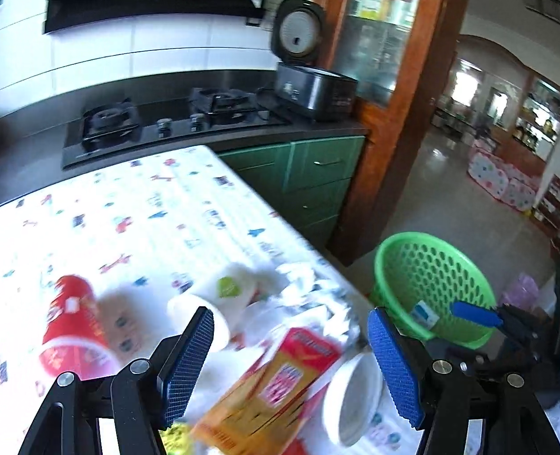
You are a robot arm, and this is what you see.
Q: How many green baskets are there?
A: There is one green basket.
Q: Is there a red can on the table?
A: Yes, there is a red can on the table.
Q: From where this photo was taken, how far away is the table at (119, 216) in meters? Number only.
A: 0.404
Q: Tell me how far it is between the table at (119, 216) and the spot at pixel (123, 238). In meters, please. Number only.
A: 0.057
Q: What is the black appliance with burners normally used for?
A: cooking food
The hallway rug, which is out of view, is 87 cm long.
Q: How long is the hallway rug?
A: The hallway rug is 87 cm long.
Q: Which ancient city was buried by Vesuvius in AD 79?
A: Pompeii was buried by the eruption of Vesuvius in AD 79.
